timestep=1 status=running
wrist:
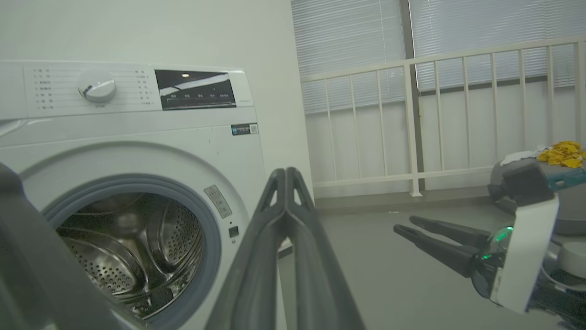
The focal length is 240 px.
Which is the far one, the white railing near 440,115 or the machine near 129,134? The white railing lies farther out.
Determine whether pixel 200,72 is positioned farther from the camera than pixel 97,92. Yes
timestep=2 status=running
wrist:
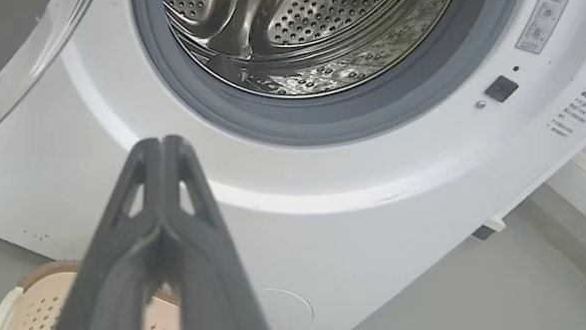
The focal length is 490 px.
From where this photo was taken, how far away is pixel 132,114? 503 mm from the camera.
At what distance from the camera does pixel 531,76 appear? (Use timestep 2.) That's 526 mm.
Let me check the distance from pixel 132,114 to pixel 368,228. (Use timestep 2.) They're about 297 mm apart.
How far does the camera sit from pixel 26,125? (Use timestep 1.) Close to 332 mm.
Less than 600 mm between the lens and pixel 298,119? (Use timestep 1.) No
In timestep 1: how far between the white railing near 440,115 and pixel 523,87 That's roughly 552 mm.
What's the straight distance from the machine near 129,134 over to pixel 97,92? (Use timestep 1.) Around 82 mm, point to point.
